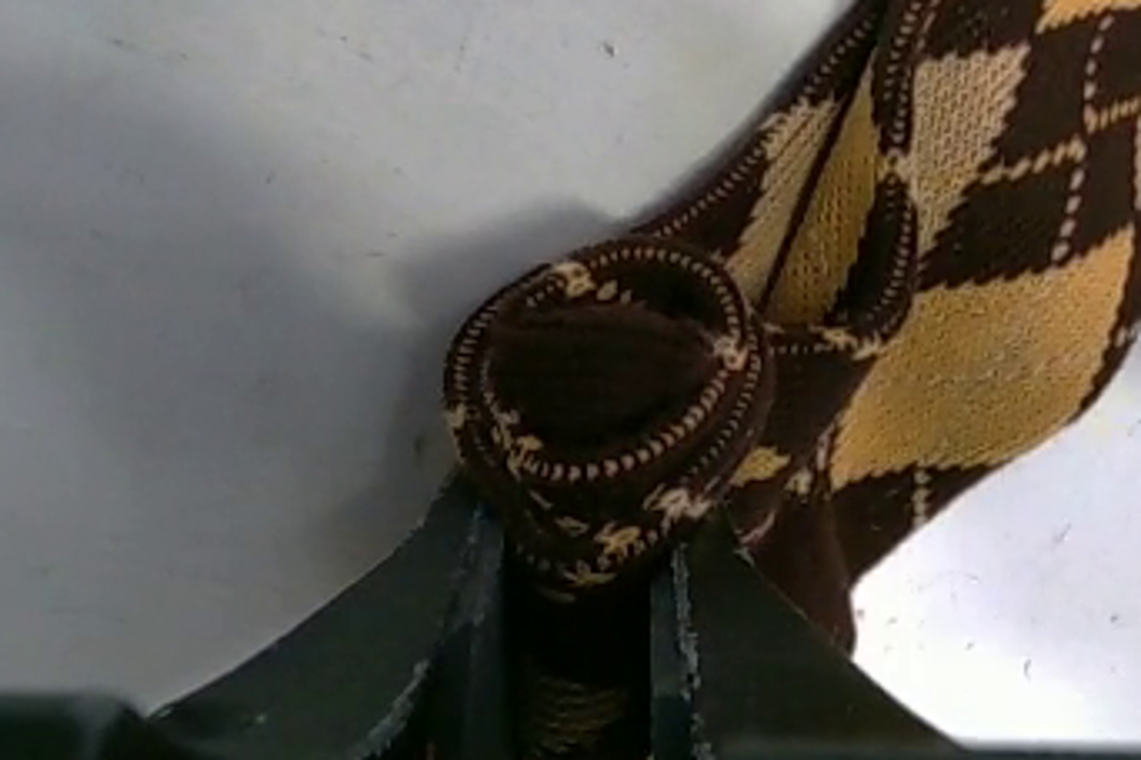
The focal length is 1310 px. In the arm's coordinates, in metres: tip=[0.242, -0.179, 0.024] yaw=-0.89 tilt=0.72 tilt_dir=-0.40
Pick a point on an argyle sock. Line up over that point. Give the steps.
Argyle sock: pixel (598, 391)
Going straight down, the gripper lands at: (519, 407)
Gap right in the image ≈ -0.006 m (as if seen from straight overhead; perspective puts the point's pixel right of the landing spot)
Gap up in the image ≈ 0.021 m
Image right, in the arm's axes = (cos(yaw), sin(yaw)) = (cos(-0.89), sin(-0.89)) = (0.629, -0.777)
Image up, in the arm's axes = (-sin(yaw), cos(yaw)) = (0.777, 0.629)
Move = gap right * image right + gap up * image up = -0.006 * (0.629, -0.777) + 0.021 * (0.777, 0.629) = (0.013, 0.018) m
Goal = tip + move = (0.242, -0.179) + (0.013, 0.018) = (0.255, -0.161) m
Distance to move = sqrt(0.013^2 + 0.018^2) = 0.022 m
Lined up before the move (within 0.02 m)? 0.022 >= 0.02, so no
